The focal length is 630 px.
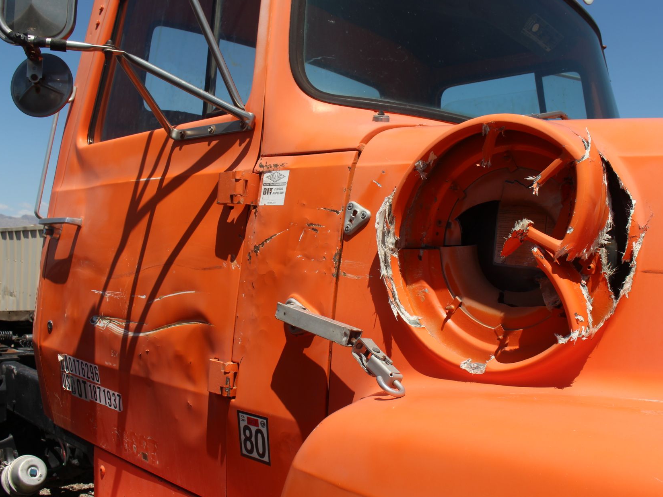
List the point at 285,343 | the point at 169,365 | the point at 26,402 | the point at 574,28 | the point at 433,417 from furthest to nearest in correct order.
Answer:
the point at 26,402 → the point at 574,28 → the point at 169,365 → the point at 285,343 → the point at 433,417

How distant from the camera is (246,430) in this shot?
172cm

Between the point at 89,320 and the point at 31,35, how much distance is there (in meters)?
1.05

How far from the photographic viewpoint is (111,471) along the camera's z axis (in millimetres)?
2279

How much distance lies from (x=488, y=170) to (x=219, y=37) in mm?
1149

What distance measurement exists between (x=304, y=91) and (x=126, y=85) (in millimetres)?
1059

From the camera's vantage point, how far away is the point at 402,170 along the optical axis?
1523 mm

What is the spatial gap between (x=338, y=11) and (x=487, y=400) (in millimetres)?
1302

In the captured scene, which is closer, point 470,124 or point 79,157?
point 470,124

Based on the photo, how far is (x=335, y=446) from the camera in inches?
47.0

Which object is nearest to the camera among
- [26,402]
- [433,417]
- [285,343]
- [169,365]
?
[433,417]

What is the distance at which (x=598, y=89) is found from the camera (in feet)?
8.63

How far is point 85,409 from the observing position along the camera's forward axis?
2.45 m

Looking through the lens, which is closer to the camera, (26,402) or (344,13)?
(344,13)

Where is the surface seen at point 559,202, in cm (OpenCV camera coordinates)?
(47, -10, 129)

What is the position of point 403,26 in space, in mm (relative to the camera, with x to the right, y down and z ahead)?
(233, -720, 2023)

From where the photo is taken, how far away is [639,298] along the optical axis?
117cm

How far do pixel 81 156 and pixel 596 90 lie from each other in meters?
2.18

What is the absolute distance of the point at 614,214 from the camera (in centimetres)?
123

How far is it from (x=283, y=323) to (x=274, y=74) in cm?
75

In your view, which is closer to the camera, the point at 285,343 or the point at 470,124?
the point at 470,124

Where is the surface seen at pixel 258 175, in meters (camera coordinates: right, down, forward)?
(-0.21, -0.21, 1.82)

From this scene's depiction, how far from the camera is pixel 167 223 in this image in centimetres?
207
